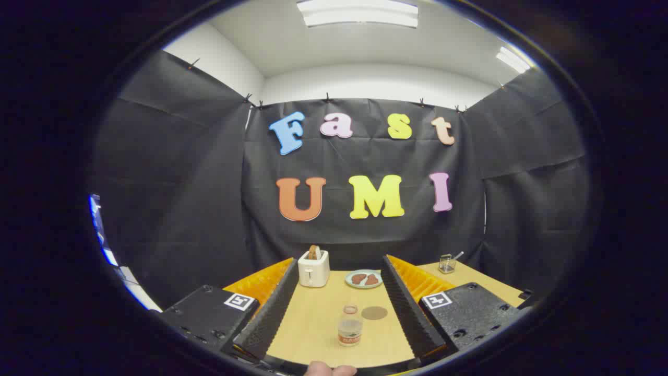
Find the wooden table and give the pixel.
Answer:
[313,324]

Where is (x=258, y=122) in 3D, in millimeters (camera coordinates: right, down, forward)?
(-619, -637, 1109)

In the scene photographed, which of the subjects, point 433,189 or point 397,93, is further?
point 397,93

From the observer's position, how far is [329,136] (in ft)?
3.716

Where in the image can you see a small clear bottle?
(349, 331)

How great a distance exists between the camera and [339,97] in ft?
4.045

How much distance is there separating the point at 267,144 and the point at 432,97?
164.1 centimetres

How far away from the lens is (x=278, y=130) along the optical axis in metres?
1.127

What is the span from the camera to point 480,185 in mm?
1044

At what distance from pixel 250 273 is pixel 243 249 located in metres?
0.194

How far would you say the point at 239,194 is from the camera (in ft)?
3.103

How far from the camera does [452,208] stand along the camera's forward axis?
40.36 inches

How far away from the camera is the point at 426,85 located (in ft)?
4.342

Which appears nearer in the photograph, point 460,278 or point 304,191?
point 460,278

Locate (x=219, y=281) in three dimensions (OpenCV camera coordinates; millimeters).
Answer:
(-671, 564, 664)

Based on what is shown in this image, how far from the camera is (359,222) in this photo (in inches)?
39.17

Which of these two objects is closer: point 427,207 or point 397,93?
point 427,207

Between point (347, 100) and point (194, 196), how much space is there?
4.323 ft

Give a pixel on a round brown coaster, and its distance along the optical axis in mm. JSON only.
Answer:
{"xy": [374, 313], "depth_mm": 457}

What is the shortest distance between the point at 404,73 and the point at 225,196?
2207mm

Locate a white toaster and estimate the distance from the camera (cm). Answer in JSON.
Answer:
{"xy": [313, 268], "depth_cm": 67.3}

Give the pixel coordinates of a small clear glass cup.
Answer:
(446, 263)

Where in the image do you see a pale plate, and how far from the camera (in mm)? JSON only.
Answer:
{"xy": [364, 279], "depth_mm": 730}
